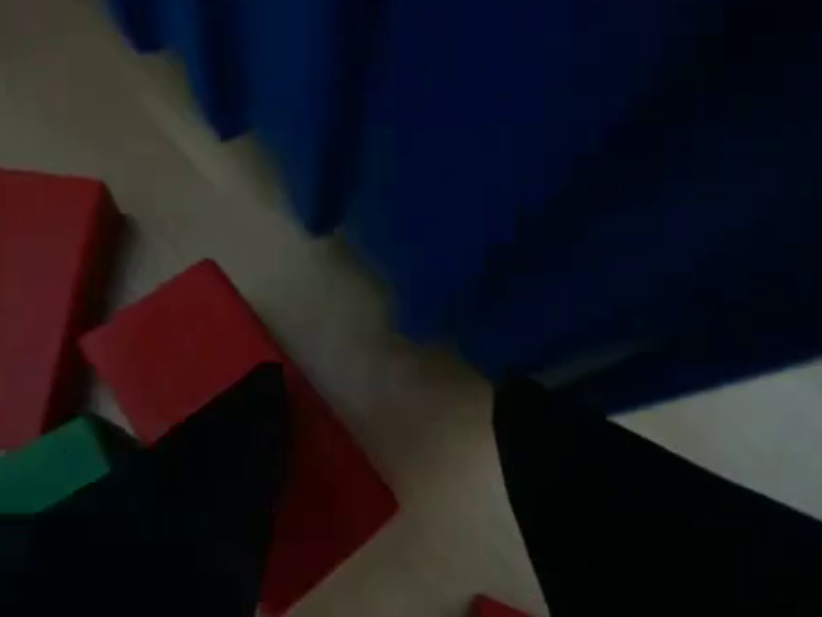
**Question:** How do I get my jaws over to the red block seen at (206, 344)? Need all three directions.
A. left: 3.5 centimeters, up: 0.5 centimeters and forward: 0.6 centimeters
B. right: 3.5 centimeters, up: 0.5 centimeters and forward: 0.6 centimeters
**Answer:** A.

